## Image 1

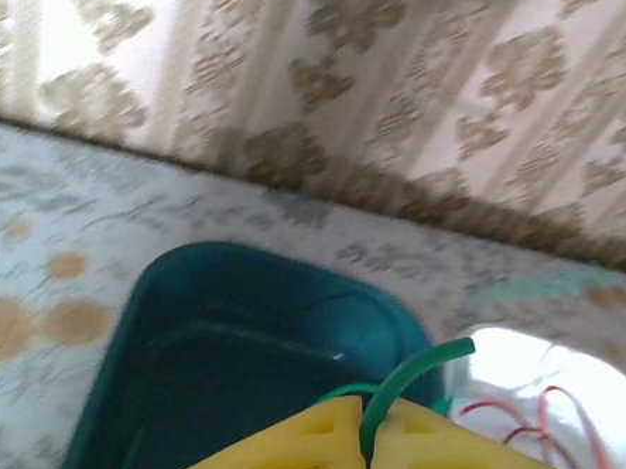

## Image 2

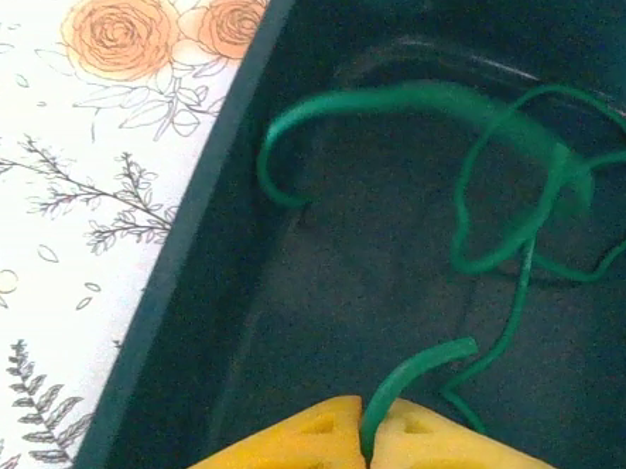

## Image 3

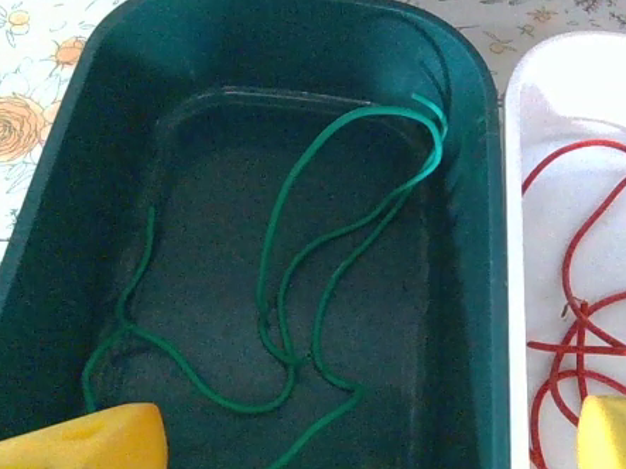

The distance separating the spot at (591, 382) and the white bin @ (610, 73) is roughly 0.142 meters.
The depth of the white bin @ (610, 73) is 0.244 meters.
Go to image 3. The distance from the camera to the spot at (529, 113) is 0.250 meters.
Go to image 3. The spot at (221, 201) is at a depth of 0.264 meters.
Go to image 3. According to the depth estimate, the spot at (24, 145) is 0.277 meters from the camera.
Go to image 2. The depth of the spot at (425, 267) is 0.181 meters.
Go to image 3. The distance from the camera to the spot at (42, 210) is 0.192 meters.
